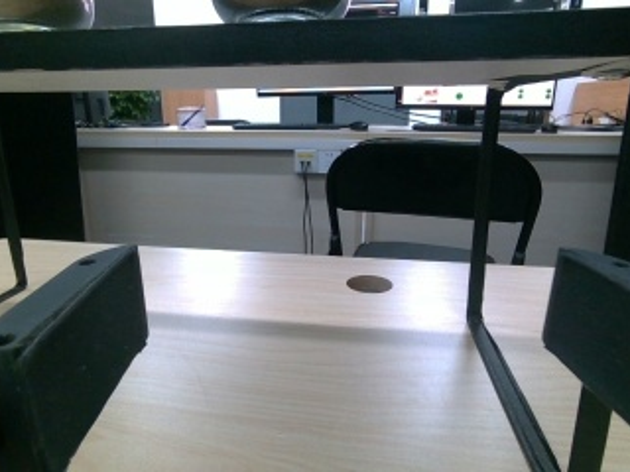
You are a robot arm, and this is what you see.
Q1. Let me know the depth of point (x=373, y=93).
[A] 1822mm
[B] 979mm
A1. [A]

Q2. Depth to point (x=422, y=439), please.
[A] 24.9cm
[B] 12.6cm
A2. [A]

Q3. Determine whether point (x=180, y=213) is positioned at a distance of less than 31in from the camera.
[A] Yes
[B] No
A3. [B]

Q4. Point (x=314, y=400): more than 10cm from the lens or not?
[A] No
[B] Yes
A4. [B]

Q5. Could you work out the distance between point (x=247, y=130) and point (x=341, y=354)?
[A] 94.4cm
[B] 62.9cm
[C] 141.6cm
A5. [C]

